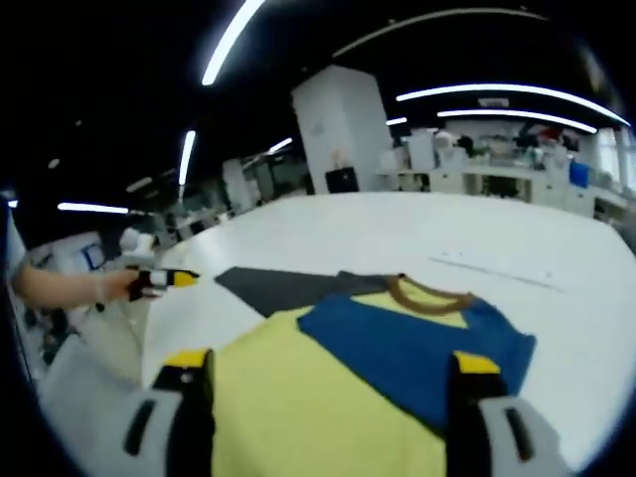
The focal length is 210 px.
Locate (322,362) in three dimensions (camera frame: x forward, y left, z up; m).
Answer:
(0.226, 0.006, -0.123)

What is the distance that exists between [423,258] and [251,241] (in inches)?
25.03

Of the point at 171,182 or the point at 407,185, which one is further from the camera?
the point at 171,182

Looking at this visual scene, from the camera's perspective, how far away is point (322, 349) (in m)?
0.244

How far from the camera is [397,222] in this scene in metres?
0.618

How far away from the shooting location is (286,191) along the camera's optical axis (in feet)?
17.311

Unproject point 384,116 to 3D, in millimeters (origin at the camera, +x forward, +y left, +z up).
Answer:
(2697, -904, 2266)

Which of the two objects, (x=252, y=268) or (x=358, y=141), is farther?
(x=358, y=141)

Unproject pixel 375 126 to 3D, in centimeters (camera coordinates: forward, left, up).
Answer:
(261.4, -70.9, 196.4)

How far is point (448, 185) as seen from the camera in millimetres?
1850

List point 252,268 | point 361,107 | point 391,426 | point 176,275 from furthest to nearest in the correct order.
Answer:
point 361,107
point 252,268
point 176,275
point 391,426

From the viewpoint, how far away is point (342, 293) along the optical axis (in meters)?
0.343

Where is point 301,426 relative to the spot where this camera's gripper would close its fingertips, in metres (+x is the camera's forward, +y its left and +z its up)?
(0.024, 0.036, -0.107)

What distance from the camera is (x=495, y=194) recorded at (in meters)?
2.205

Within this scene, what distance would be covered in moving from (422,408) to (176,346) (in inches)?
15.54

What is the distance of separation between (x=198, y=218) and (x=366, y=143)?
457.7cm

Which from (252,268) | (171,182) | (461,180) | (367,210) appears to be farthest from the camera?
(171,182)

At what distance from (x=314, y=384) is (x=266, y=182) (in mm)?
6052

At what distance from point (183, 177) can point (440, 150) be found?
5.703m

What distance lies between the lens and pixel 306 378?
0.208 meters

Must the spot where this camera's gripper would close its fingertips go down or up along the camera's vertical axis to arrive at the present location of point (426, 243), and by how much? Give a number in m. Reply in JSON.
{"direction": "up", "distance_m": 0.088}

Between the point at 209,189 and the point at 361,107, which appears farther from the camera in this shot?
the point at 209,189

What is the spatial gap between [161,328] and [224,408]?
0.308 m

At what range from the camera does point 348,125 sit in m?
2.318

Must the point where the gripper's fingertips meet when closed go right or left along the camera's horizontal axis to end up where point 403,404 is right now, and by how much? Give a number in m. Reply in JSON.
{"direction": "right", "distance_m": 0.060}

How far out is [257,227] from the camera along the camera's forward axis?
1.011m

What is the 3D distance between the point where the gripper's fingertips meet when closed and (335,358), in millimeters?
118
